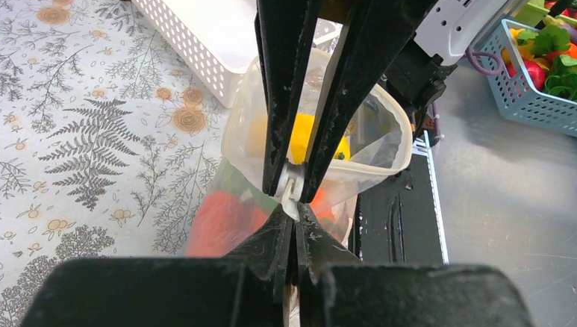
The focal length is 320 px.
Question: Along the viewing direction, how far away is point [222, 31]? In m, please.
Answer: The camera is 0.546 m from point [222, 31].

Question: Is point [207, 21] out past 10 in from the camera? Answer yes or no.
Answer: Yes

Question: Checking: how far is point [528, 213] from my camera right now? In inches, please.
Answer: Depth: 19.9 in.

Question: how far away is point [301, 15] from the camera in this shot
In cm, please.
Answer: Its depth is about 8.5 cm.

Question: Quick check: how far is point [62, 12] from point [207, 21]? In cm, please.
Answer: approx 21.0 cm

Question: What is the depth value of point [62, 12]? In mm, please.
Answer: Maybe 488 mm.

